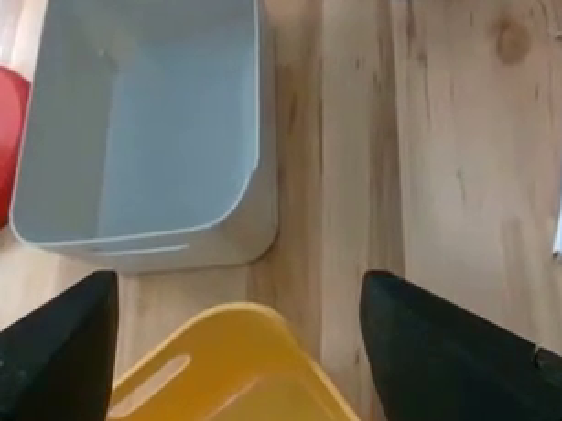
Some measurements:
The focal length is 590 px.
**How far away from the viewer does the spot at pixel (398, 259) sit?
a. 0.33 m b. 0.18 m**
a

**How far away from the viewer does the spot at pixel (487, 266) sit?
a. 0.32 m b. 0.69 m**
a

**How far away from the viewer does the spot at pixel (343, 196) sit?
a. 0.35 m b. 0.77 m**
a

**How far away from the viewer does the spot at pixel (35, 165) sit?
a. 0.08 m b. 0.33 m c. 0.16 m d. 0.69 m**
b

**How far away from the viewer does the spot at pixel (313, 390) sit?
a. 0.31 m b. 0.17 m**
a

